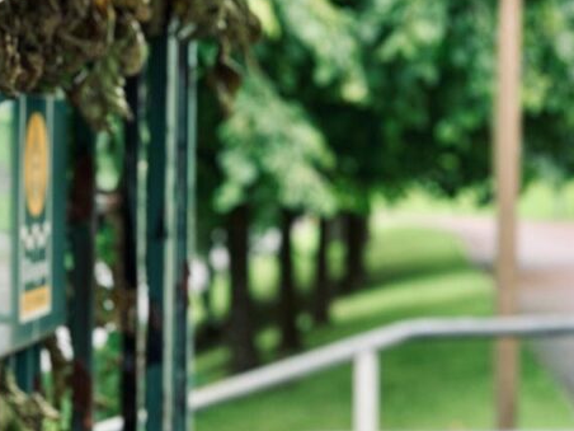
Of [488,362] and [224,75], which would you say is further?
[488,362]

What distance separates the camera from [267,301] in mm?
29145

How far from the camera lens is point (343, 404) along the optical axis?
15.8 m

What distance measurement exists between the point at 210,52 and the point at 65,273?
6.12 metres

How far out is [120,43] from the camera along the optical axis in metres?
2.85

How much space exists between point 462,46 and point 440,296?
10979 mm

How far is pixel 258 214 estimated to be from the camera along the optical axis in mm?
13997

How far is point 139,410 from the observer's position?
129 inches

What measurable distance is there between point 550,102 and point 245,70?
36.6 ft

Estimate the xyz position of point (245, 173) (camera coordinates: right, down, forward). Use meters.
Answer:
(-0.28, -0.28, 12.78)

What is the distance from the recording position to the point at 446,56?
46.0ft

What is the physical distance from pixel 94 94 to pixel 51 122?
0.47 feet

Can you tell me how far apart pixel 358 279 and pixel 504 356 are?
72.3 ft

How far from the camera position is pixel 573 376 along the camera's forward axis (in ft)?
50.5

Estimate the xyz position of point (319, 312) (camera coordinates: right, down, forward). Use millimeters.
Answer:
(404, 1205, 23441)

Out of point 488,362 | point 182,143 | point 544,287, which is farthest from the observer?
point 544,287

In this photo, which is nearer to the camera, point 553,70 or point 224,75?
point 224,75

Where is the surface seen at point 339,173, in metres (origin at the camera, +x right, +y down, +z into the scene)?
(0.46, -0.36, 16.26)

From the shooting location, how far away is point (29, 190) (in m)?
2.82

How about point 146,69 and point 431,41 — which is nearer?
point 146,69

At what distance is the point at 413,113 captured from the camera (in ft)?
46.3

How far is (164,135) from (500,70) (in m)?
5.51

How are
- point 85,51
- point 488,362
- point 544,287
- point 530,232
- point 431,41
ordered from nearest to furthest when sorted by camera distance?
1. point 85,51
2. point 431,41
3. point 488,362
4. point 544,287
5. point 530,232
